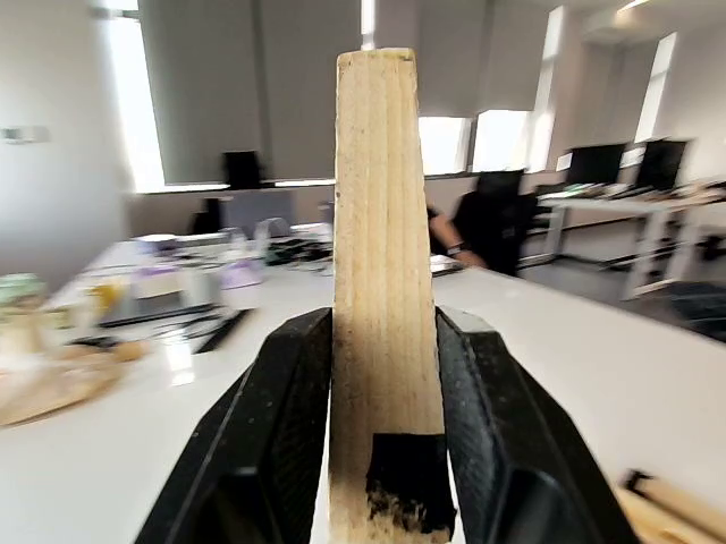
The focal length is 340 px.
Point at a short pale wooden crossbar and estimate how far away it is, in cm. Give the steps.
Location: (385, 204)
Endpoints: (333, 300), (432, 295)
Span in the image = √((432 - 333)² + (300 - 295)²) = 99 px
True span ≈ 2.8 cm
Distance = focal length · true span / span in the image = 340 · 2.8 / 99 = 9.6 cm
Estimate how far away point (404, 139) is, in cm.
11.1
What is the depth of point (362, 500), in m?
0.081
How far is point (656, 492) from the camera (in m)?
0.319
